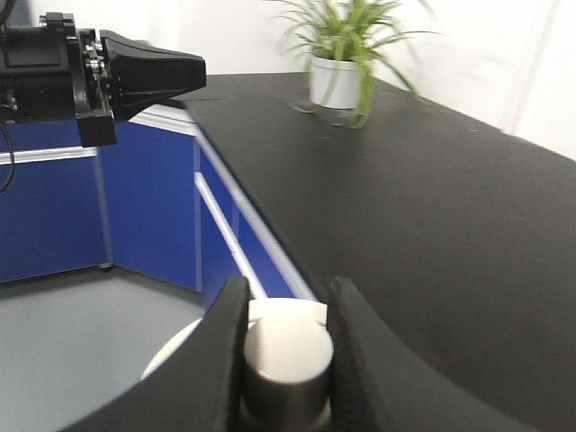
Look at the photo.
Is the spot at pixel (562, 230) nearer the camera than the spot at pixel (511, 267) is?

no

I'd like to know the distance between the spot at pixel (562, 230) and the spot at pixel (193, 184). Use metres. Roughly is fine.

0.99 metres

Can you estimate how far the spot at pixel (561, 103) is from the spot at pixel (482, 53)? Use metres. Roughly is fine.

0.26 metres

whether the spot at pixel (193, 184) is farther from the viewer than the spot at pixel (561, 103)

yes

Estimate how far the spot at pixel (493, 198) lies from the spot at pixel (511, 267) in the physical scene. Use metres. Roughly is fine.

0.22 metres

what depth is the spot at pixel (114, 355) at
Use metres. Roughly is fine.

1.38 metres

